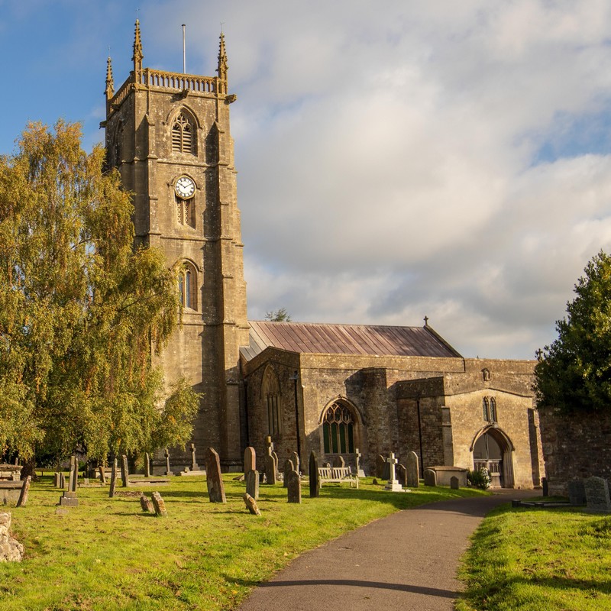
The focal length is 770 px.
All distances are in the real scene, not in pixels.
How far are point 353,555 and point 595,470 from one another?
11682 mm

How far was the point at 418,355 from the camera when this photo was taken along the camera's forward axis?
145 ft

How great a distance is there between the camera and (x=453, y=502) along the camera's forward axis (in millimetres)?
24266

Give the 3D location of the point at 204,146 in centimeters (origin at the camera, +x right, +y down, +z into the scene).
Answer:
(-564, -887, 4278)

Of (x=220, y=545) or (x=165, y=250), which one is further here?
(x=165, y=250)

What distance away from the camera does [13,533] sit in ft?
41.4

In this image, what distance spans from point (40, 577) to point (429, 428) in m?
24.7

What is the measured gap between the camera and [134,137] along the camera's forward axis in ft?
135

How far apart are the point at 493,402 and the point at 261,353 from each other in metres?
11.3

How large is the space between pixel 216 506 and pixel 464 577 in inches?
343

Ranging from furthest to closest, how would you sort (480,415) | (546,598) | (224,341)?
(224,341) > (480,415) > (546,598)

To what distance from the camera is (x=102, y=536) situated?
13.4 meters

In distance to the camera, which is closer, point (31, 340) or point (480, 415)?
point (31, 340)

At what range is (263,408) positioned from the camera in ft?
125

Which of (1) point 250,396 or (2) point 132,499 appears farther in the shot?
(1) point 250,396

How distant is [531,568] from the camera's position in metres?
11.4

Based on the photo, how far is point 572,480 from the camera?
20.7 metres

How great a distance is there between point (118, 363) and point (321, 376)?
14.4 metres

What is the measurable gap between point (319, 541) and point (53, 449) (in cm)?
1168

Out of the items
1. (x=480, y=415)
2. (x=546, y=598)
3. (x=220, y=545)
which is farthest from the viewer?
(x=480, y=415)

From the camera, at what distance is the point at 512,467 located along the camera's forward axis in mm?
34062

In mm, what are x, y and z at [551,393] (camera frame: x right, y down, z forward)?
(7304, 2616, 22781)

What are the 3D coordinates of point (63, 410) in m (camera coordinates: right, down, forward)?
(-6.53, 2.84, 20.75)
